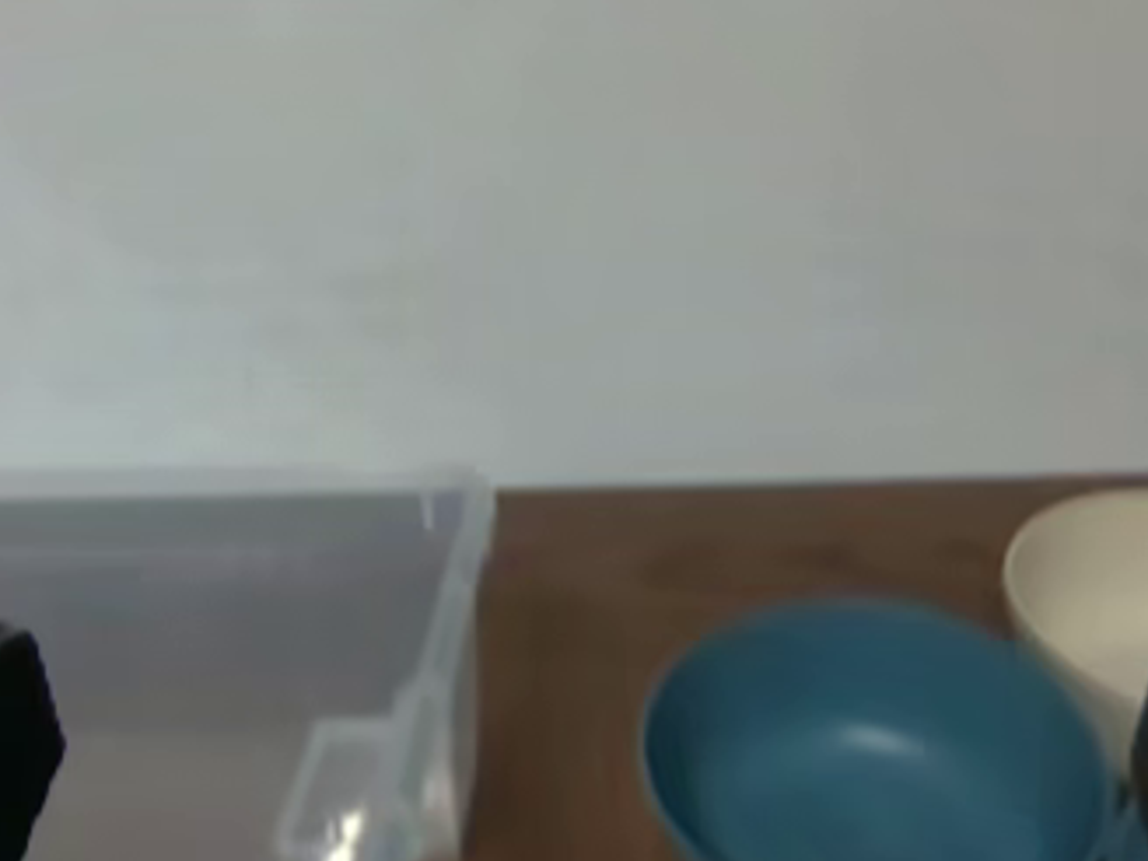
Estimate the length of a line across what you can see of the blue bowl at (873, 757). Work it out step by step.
Real span ≈ 16.5 cm
Opposite edges: (645, 775), (1107, 775)
Span in the image = 1107 - 645 = 462 px
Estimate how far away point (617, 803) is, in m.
0.479
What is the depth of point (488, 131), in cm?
60.4
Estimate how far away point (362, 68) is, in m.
0.594
